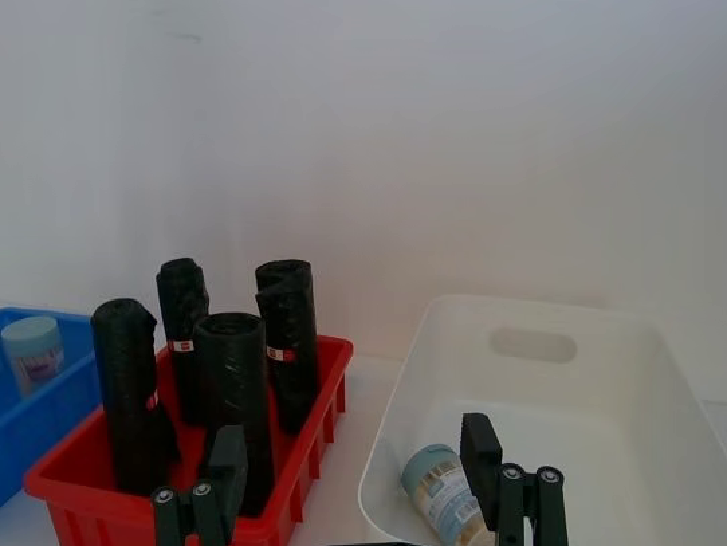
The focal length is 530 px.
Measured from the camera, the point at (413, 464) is 403 millimetres away.
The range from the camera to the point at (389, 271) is 582 millimetres.
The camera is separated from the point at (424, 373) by 481 millimetres.
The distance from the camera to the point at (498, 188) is 520 millimetres.
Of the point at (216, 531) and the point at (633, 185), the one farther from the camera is the point at (633, 185).
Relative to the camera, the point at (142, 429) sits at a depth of 384 millimetres.
